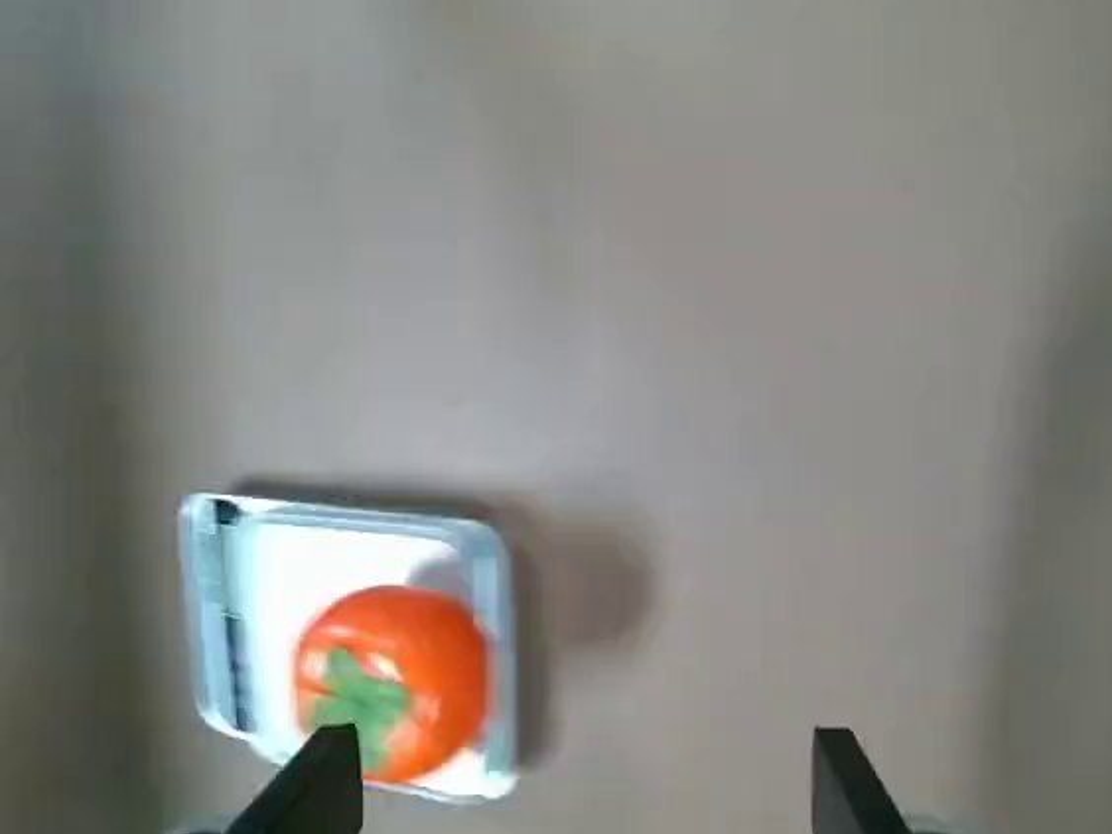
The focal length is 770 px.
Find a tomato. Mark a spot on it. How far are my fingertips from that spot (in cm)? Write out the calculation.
Where the fingertips would meet: at (591, 734), depth ≈ 15.6 cm
Tomato: at (391, 661), depth ≈ 29.7 cm
Ahead = object depth − fingertip depth = 29.7 − 15.6 = 14.1 cm
Right of the fingertips ≈ -8.6 cm
Down from the fingertips ≈ 2.1 cm
Total distance = √(ahead² + right² + down²) = √(14.1² + (-8.6)² + 2.1²) = 16.6 cm
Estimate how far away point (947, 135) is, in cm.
29.1
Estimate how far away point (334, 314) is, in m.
0.39
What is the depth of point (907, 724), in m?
0.33
